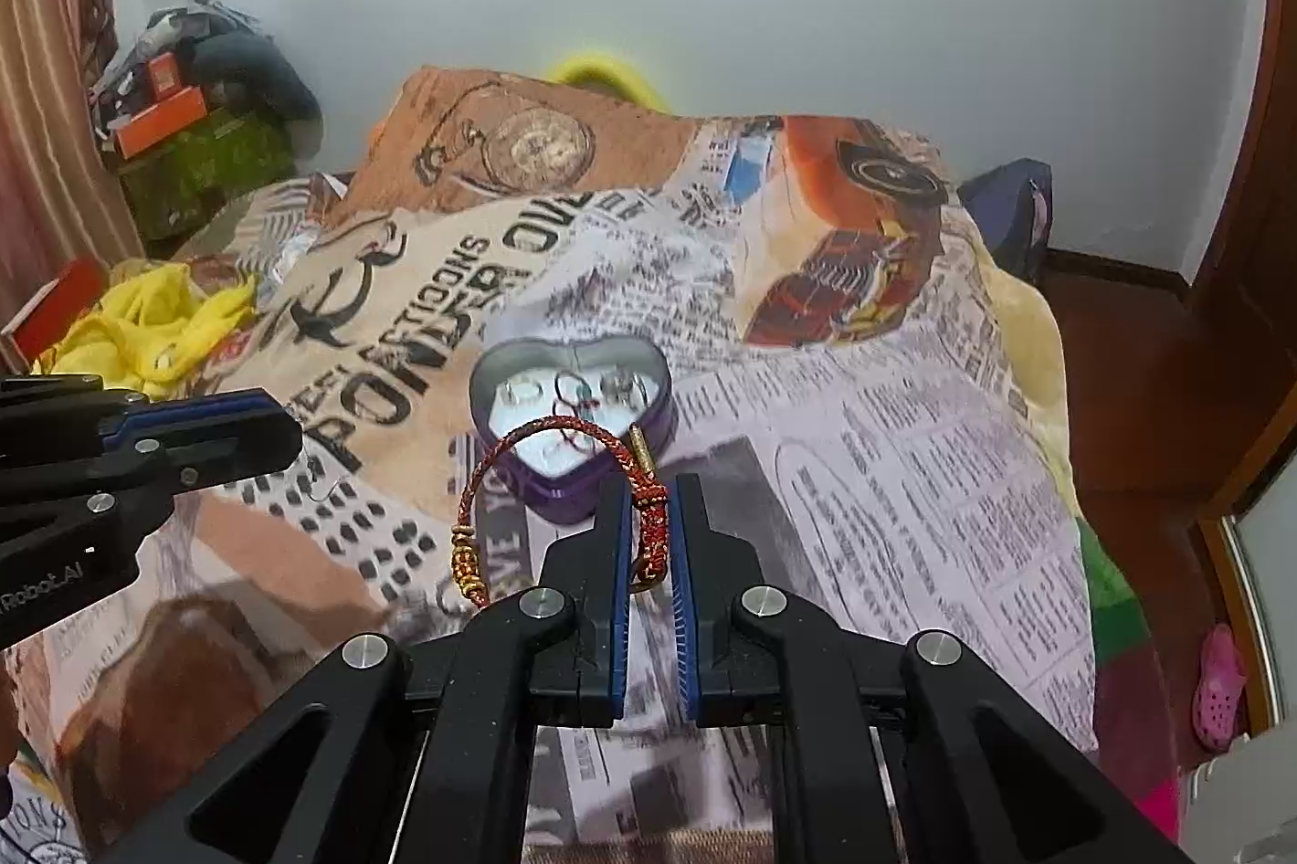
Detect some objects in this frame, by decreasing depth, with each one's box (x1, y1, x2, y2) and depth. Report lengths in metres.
1. dark blue bag: [958, 159, 1053, 285], 1.104 m
2. ring: [500, 376, 543, 406], 0.284 m
3. ring: [600, 367, 649, 410], 0.280 m
4. purple heart-shaped box: [469, 336, 676, 525], 0.235 m

